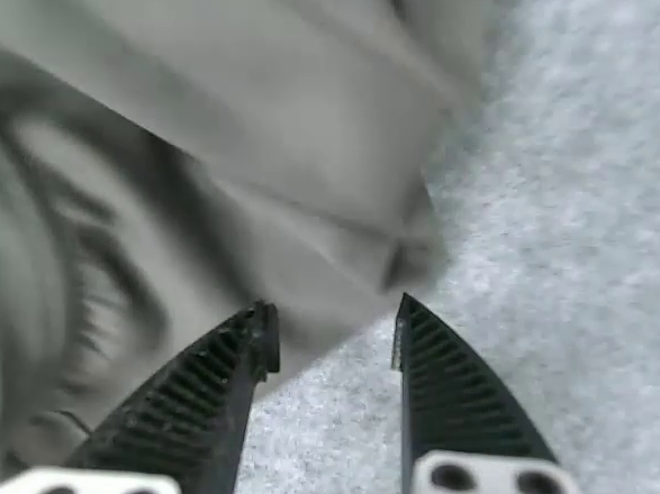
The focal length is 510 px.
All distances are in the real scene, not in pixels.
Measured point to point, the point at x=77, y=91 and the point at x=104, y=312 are 7.7 cm apart.
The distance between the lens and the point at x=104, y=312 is 18.4 cm.
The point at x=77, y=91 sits 15.9 cm from the camera.
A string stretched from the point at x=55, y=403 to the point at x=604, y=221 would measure 21.3 cm.
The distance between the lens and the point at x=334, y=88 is 14.9 cm.
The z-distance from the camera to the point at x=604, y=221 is 17.7 cm.
